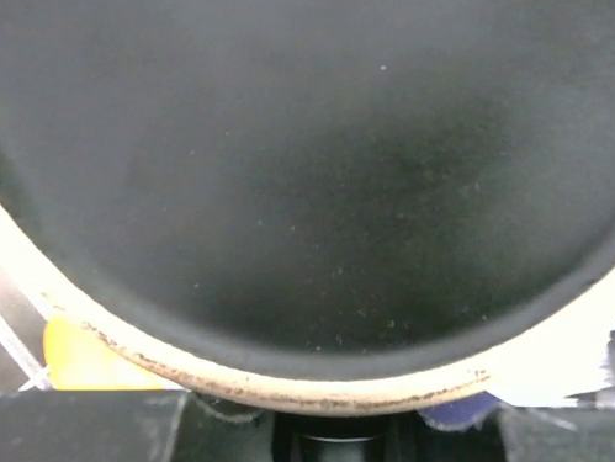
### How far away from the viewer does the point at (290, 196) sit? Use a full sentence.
The depth of the point at (290, 196) is 6.2 centimeters.

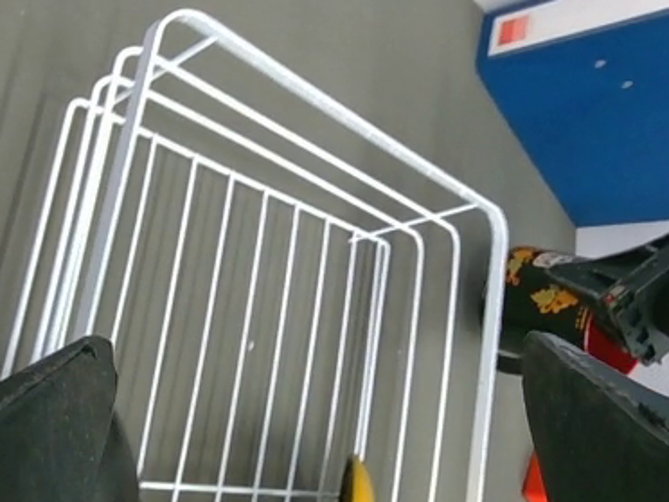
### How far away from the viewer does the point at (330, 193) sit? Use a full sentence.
The depth of the point at (330, 193) is 54.4 centimeters.

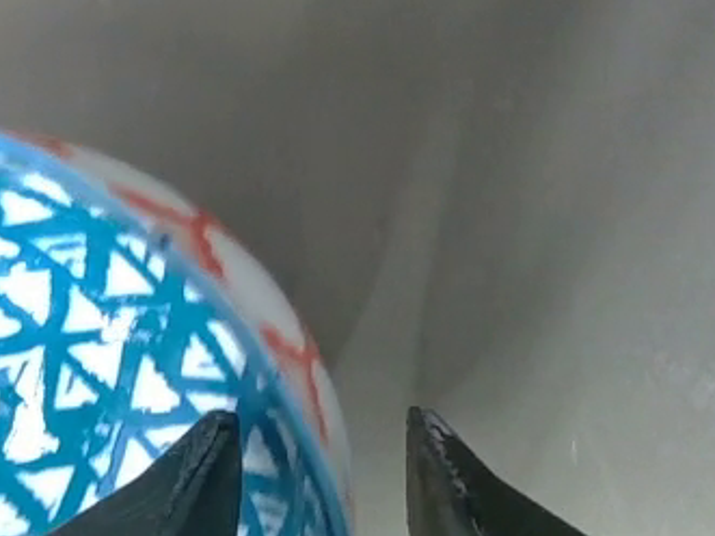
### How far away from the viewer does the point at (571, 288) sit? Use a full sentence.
The depth of the point at (571, 288) is 14.0 centimeters.

